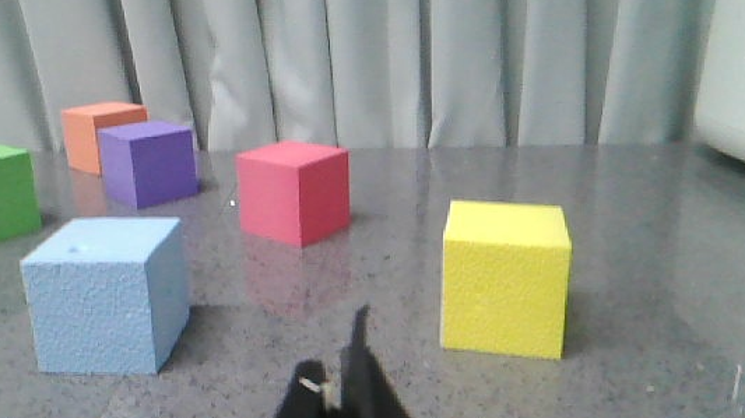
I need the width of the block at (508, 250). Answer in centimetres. 5.7 centimetres
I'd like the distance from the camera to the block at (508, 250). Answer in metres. 0.330 metres
